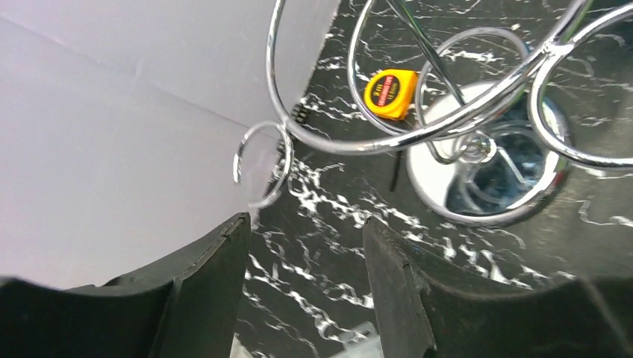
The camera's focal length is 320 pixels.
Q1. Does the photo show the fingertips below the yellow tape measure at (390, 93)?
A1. yes

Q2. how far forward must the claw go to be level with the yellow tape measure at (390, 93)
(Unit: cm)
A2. ~24.1 cm

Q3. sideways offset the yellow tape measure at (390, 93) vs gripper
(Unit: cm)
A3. right: 9.7 cm

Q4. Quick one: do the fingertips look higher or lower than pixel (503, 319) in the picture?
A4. higher

